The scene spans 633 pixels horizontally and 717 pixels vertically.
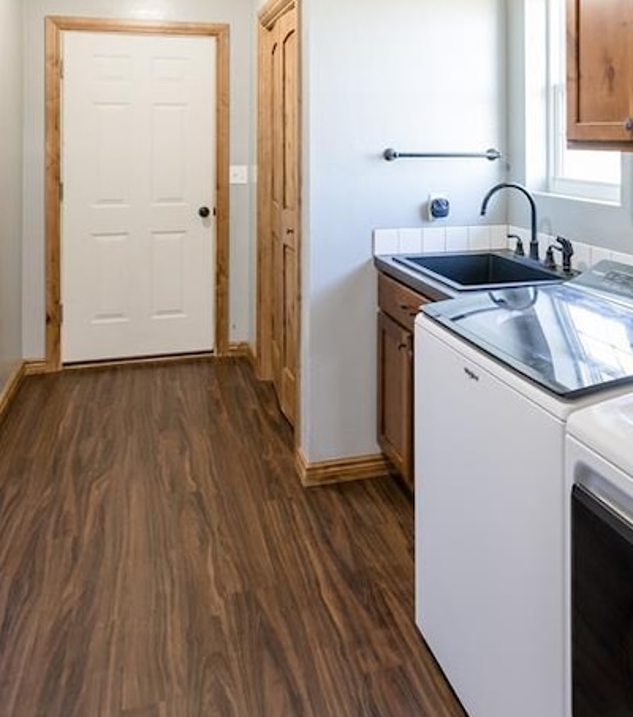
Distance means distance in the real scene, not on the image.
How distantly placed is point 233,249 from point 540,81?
243 cm

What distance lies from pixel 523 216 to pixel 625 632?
225 centimetres

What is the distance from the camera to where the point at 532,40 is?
2.96 metres

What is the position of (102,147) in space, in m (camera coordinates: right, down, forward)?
(-1.32, -1.30, 4.60)

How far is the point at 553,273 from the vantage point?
104 inches

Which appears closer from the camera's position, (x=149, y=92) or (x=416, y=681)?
(x=416, y=681)

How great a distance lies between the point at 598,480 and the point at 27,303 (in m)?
4.09

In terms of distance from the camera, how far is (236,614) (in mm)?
2298

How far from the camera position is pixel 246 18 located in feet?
15.2

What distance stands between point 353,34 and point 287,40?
0.62 meters

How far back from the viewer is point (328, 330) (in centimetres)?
313

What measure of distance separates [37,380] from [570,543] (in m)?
3.91

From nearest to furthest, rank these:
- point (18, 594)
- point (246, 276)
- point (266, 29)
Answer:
point (18, 594)
point (266, 29)
point (246, 276)

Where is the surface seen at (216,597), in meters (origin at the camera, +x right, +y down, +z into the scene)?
(-0.31, 0.74, 2.39)

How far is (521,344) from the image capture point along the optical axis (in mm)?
1631

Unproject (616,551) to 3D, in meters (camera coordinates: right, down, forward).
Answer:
(0.45, 0.29, 1.14)

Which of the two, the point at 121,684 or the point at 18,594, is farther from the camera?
the point at 18,594

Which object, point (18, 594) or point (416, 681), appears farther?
point (18, 594)

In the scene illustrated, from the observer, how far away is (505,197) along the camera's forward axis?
3.20 metres

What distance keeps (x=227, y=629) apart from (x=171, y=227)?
10.3ft

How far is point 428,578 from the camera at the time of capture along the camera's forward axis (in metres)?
2.03

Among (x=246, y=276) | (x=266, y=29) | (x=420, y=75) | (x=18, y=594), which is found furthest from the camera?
(x=246, y=276)

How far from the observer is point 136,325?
4885 millimetres
